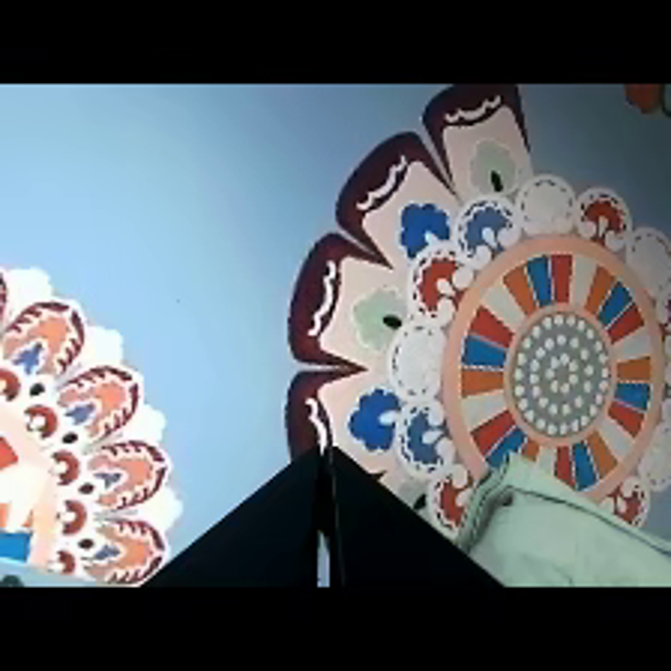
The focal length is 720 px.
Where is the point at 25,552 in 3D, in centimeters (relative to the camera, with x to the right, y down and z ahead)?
(-16.7, 11.9, 41.7)

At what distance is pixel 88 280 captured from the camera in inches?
16.83

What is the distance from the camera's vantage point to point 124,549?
1.432ft

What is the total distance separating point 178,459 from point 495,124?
0.33 meters

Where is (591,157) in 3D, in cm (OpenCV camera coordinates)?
(22.0, -15.1, 56.8)

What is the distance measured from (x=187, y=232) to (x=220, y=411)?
11.5 centimetres

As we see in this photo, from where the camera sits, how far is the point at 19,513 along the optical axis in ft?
1.37

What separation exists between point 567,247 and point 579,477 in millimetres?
181

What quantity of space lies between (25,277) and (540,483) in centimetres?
38.7

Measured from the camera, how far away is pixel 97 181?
428 millimetres

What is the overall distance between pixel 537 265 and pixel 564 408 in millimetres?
114

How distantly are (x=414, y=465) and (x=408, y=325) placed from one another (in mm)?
100

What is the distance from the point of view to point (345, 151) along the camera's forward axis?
0.49 meters

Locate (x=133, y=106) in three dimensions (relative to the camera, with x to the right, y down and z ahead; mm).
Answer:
(-109, -146, 435)

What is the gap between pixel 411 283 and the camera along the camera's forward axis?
1.670 ft

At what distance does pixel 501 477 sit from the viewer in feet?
1.75

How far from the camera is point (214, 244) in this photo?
1.496 feet

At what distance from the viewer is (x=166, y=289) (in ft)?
1.46
